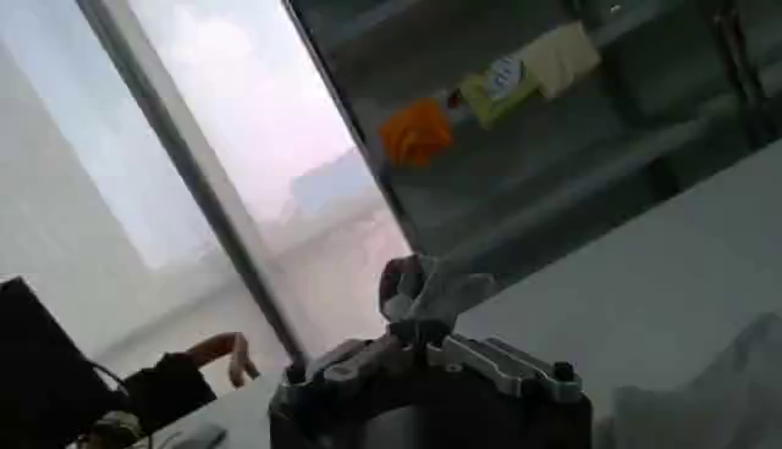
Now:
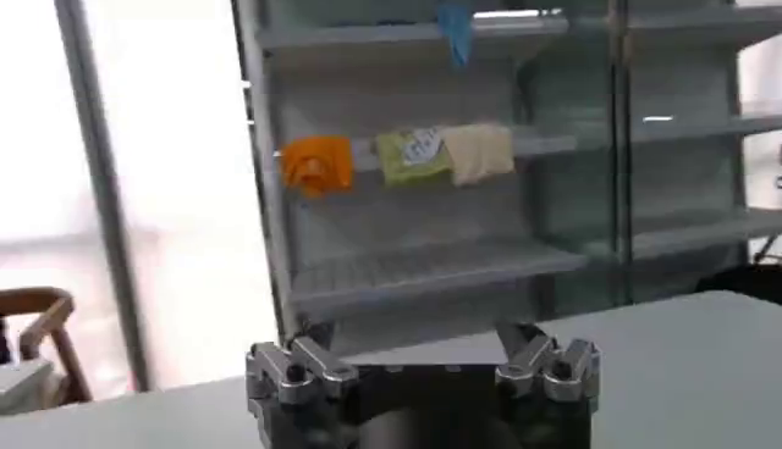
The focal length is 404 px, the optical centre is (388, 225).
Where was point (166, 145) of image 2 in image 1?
[263, 180]
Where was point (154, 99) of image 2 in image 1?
[238, 144]
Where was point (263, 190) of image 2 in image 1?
[382, 171]
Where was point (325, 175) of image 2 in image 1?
[426, 139]
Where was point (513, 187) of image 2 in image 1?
[595, 86]
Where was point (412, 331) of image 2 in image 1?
[546, 260]
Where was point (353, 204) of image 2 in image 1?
[447, 163]
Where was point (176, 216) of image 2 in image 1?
[294, 238]
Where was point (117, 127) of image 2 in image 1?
[219, 181]
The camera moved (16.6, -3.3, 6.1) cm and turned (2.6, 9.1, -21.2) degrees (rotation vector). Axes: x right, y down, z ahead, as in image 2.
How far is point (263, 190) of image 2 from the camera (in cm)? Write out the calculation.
Same point in image 1: (382, 171)
Lens distortion: small
Corrected for the turn = (382, 171) rotated by (-2.6, -9.1, 21.2) degrees = (336, 178)
Parallax in x = 336 - 263 = 73 px
Pixels from centre = 336 - 388 = -52 px
Depth = (focal length × move right - pixels from centre × move ahead) / parallax = (404 × 16.6 - (-52) × 6.1) / 73 = (6706.4 - (-317.2)) / 73 = 7023.6 / 73 = 96.2 cm
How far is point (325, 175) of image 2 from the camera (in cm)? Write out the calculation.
Same point in image 1: (426, 139)
Lens distortion: small
Corrected for the turn = (426, 139) rotated by (-2.6, -9.1, 21.2) degrees = (388, 166)
Parallax in x = 388 - 325 = 63 px
Pixels from centre = 388 - 388 = 0 px
Depth = (focal length × move right - pixels from centre × move ahead) / parallax = (404 × 16.6 - 0 × 6.1) / 63 = (6706.4 - 0) / 63 = 6706.4 / 63 = 106.5 cm
